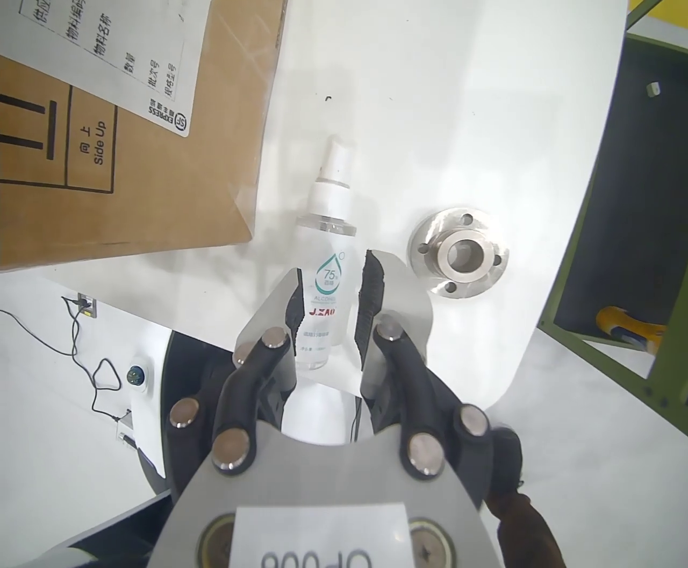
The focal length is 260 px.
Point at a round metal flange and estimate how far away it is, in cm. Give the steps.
Position in the image: (457, 251)
Endpoints: (436, 213), (478, 294)
Apparent span = sqrt((478 - 436)**2 + (294 - 213)**2) = 91 px
Real span ~ 5.7 cm
Depth = focal length * real span / apparent span = 260 * 5.7 / 91 = 16.3 cm
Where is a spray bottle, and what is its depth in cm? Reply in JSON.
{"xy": [323, 233], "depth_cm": 14.7}
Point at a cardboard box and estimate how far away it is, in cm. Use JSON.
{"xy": [147, 188], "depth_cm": 10.6}
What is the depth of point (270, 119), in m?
0.179
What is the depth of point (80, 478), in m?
1.302
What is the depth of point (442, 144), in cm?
15.6
